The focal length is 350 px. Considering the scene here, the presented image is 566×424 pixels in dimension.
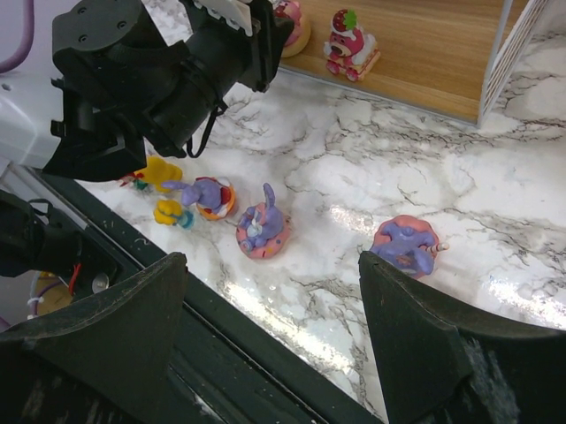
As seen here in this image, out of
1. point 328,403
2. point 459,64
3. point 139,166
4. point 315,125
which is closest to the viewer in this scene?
point 139,166

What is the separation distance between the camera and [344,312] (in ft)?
1.109

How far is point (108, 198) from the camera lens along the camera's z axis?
51.8cm

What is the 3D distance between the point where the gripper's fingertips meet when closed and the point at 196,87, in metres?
0.193

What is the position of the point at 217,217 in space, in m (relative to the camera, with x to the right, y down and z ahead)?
(-0.074, 0.004, 0.378)

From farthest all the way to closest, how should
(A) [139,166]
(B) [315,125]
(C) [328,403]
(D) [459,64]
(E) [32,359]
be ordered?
(B) [315,125] > (D) [459,64] > (C) [328,403] > (A) [139,166] > (E) [32,359]

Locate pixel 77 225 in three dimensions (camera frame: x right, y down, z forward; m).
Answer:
(-0.316, 0.018, 0.523)

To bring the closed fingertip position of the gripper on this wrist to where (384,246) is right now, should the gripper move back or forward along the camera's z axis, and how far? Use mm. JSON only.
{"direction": "forward", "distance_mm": 147}

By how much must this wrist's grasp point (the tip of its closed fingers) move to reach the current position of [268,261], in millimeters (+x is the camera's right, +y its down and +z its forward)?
(-13, 33, 236)

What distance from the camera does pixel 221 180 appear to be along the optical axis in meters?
0.380

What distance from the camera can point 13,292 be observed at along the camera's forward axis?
0.545 m

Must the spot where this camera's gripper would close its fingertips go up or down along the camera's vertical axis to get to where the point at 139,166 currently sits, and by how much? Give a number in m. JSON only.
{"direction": "up", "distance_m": 0.060}

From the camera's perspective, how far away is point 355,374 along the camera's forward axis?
319 millimetres

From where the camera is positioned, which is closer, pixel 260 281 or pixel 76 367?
pixel 76 367

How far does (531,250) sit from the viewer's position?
29.1 centimetres

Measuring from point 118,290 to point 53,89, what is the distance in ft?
0.805

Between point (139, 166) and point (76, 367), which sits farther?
point (139, 166)

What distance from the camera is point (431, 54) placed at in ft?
1.186

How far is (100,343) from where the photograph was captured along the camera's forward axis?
0.079m

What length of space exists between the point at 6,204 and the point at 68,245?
0.097m

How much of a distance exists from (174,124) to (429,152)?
0.244 meters

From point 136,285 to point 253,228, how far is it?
259 mm

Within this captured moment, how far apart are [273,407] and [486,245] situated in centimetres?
25.3

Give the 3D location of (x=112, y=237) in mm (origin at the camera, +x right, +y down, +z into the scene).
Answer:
(-248, 33, 495)

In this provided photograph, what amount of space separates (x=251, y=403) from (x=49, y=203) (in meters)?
0.449

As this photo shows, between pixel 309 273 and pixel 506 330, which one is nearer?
pixel 506 330

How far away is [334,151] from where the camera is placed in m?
0.390
